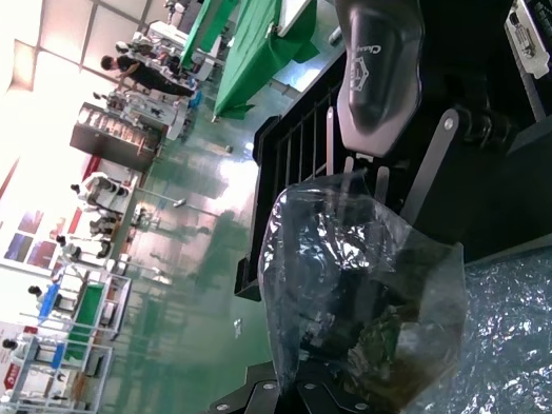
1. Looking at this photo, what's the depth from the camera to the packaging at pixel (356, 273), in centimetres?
About 15.3 cm from the camera.
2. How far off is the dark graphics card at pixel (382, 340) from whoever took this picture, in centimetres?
I'd estimate 15.6 cm.
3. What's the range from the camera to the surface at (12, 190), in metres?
Its depth is about 6.770 m.
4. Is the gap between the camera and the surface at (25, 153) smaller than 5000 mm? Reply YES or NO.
NO
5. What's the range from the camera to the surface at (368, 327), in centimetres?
Around 15.6 cm.
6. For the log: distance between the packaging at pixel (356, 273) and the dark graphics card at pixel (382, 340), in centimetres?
It comes to 2.9 cm.
